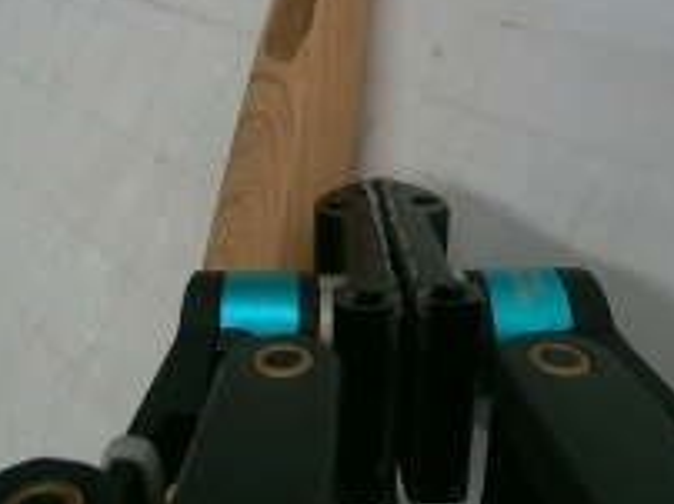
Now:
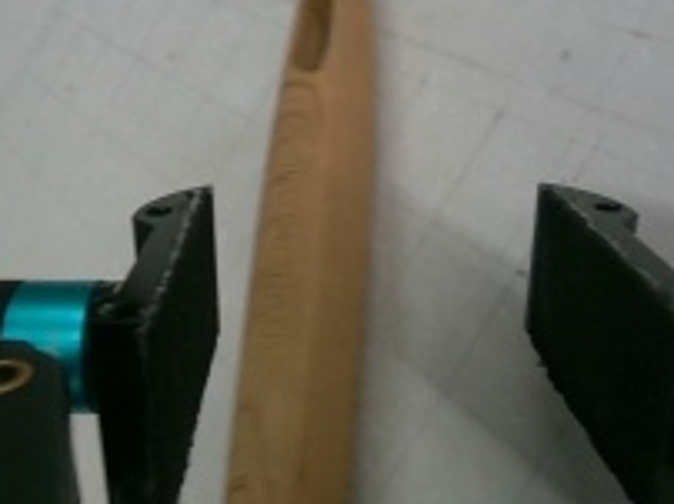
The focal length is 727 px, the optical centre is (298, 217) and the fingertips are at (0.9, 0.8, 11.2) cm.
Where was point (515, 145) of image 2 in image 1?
[388, 155]
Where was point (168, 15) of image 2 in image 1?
[54, 30]
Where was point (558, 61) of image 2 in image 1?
[430, 59]
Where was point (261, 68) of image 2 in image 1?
[141, 84]
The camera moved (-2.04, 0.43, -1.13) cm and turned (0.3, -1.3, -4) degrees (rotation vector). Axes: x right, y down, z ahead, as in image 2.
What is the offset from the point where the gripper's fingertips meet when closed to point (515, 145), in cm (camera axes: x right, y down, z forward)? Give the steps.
Same point in image 1: (388, 155)
Lens distortion: small
Without the rotation = (388, 155) rotated by (-0.3, 1.3, 4) degrees = (409, 166)
Parallax in x = 409 - 515 = -106 px
Pixels from centre = 409 - 298 = 111 px
Depth = (focal length * move right - pixels from centre * move ahead) / parallax = (727 * (-2.04) - 111 * (-1.13)) / (-106) = (-1483.08 - (-125.43)) / (-106) = -1357.65 / (-106) = 12.8 cm
Right of the camera = (x - centre x) * depth / focal length = (515 - 298) * 12.8 / 727 = 3.8 cm
Down from the camera = (y - centre y) * depth / focal length = (145 - 217) * 12.8 / 727 = -1.3 cm
Offset = (right, down, depth) - fingertips = (3.8, -1.3, 12.8) - (0.9, 0.8, 11.2) = (2.9, -2.1, 1.6) cm
Between the fingers? no
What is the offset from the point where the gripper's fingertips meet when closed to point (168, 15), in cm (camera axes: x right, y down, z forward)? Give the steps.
Same point in image 1: (54, 30)
Lens distortion: small
Without the rotation = (54, 30) rotated by (-0.3, 1.3, 4) degrees = (86, 20)
Parallax in x = 86 - 168 = -82 px
Pixels from centre = 86 - 298 = -212 px
Depth = (focal length * move right - pixels from centre * move ahead) / parallax = (727 * (-2.04) - (-212) * (-1.13)) / (-82) = (-1483.08 - 239.56) / (-82) = -1722.64 / (-82) = 21.0 cm
Right of the camera = (x - centre x) * depth / focal length = (168 - 298) * 21.0 / 727 = -3.8 cm
Down from the camera = (y - centre y) * depth / focal length = (15 - 217) * 21.0 / 727 = -5.8 cm
Offset = (right, down, depth) - fingertips = (-3.8, -5.8, 21.0) - (0.9, 0.8, 11.2) = (-4.7, -6.6, 9.8) cm
Between the fingers? no
